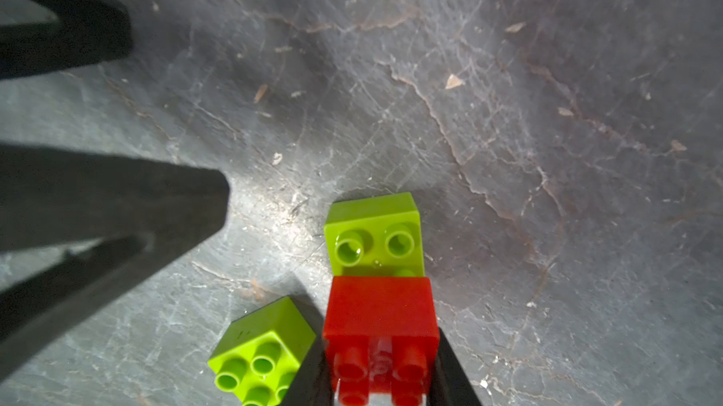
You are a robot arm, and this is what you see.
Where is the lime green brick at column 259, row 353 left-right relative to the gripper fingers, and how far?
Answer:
Best guess: 4.4cm to the left.
